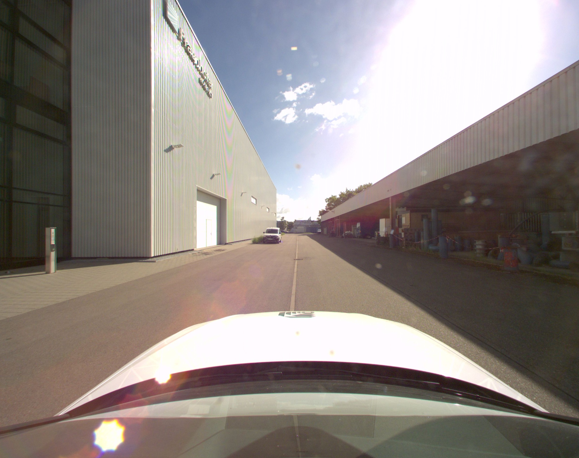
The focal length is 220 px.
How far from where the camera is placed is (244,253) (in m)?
14.5

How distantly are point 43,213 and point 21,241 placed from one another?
1616mm

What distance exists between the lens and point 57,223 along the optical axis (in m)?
10.5

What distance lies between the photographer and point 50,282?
6312mm

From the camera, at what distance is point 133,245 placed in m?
10.5

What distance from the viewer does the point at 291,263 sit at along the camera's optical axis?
34.5 feet

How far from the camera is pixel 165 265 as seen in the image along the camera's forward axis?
353 inches

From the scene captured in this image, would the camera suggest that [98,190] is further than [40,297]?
Yes

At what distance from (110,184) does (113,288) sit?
7.31 meters

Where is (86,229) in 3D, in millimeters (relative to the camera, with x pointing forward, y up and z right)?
(10612, -1, -9650)

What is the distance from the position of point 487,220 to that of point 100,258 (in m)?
26.4

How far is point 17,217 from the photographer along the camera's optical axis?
8641 millimetres

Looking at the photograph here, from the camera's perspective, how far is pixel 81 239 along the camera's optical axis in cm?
1065

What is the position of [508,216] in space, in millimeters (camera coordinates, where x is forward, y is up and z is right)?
(18376, 1010, 18753)

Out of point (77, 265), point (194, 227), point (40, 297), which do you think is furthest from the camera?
point (194, 227)

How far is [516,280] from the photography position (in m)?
5.66

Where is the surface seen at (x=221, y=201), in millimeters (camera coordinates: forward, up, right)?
(21516, 2658, -6640)

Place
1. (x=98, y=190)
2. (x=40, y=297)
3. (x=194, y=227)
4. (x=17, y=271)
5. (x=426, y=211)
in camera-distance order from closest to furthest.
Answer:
1. (x=40, y=297)
2. (x=17, y=271)
3. (x=98, y=190)
4. (x=194, y=227)
5. (x=426, y=211)

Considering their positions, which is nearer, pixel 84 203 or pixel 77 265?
pixel 77 265

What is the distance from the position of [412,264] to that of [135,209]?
40.9ft

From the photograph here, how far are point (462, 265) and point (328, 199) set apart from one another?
2874 inches

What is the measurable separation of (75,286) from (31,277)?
283 cm

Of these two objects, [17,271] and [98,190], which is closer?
[17,271]
